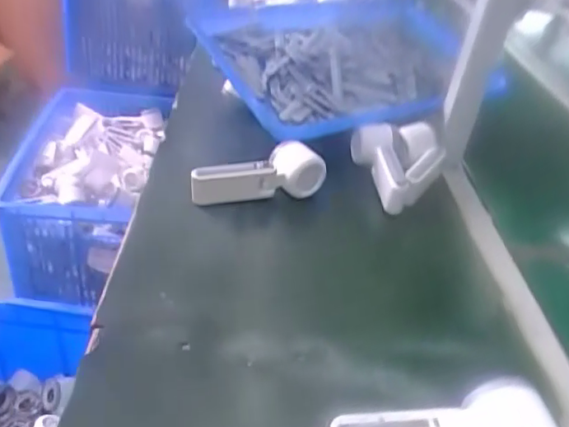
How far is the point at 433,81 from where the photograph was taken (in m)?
0.793

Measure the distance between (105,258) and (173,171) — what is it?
15.03 inches

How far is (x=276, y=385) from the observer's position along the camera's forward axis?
454 millimetres

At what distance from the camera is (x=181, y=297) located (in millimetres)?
507

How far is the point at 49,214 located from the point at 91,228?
8.5 centimetres

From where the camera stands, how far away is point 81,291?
1.182 meters

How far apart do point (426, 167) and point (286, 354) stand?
0.324 m

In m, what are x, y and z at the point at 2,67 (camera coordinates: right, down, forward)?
(-0.818, -0.423, 1.589)

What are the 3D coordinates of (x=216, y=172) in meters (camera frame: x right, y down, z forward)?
(-0.076, -0.045, 0.613)

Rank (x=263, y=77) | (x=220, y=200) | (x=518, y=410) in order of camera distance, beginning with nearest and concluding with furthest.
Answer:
(x=518, y=410), (x=220, y=200), (x=263, y=77)

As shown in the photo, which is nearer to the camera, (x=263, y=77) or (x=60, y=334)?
(x=263, y=77)

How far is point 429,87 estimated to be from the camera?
0.794 meters

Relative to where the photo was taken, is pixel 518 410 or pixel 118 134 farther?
pixel 118 134

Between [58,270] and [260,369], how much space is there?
2.749ft

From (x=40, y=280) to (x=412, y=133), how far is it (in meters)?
0.875

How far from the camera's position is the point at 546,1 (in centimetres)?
173.8

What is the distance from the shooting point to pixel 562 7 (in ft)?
5.775

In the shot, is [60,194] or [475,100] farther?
[60,194]

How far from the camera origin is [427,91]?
2.607 ft

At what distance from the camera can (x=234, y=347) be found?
0.474 m

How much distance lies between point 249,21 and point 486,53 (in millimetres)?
325

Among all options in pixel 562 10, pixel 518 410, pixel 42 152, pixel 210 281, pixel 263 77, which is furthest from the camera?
pixel 562 10

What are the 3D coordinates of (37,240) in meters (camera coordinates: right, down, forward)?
(-0.511, 0.055, 1.109)
